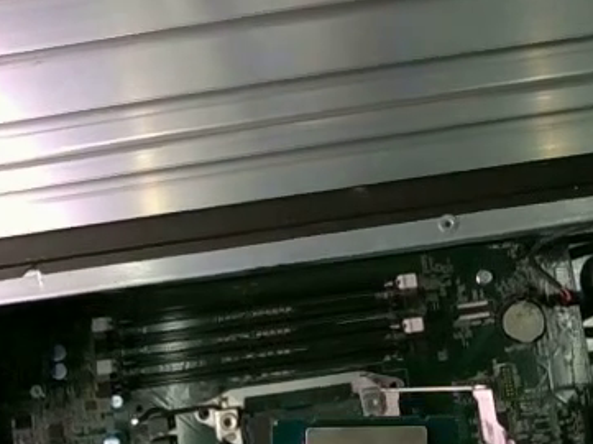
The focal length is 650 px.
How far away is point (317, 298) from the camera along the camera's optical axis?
321 mm

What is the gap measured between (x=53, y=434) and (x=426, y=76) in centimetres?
27.0

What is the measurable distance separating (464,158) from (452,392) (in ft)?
0.417

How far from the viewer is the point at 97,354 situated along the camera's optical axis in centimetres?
31.0

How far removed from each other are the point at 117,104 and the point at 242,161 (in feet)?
0.259

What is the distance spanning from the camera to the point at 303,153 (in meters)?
0.363

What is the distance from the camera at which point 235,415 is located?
0.313 m

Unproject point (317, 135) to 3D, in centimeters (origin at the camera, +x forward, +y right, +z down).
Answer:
(36.3, 1.2, -4.8)

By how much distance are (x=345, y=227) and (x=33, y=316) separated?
0.217 metres

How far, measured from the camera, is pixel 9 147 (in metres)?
0.375

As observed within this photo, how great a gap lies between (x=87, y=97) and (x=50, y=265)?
8.47 inches

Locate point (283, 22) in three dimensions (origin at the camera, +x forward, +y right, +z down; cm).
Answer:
(37.0, -0.7, -11.3)

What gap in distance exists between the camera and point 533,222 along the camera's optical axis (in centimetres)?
17.5

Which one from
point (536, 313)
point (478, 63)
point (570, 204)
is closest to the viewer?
point (570, 204)

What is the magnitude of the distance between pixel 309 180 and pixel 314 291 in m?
0.070

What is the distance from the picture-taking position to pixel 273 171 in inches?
14.33

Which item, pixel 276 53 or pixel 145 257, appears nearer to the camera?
pixel 145 257

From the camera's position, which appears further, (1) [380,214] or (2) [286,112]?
(2) [286,112]

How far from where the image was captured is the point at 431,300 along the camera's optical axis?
32.0 centimetres

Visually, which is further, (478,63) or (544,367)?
(478,63)

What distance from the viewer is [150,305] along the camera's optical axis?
0.327 metres

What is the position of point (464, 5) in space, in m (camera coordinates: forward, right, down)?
(0.364, 0.094, -0.121)

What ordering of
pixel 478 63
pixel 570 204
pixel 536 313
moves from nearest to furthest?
pixel 570 204
pixel 536 313
pixel 478 63
